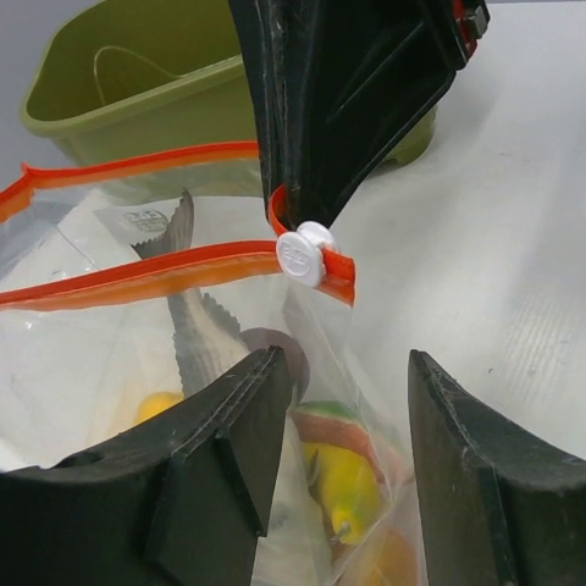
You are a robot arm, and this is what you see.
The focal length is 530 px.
Left or right: where is the white slider at (304, 256) relative to the jaws? left
how far do I still have to push forward to be even with the white slider at (304, 256)
[millimeters] Digits only. 13
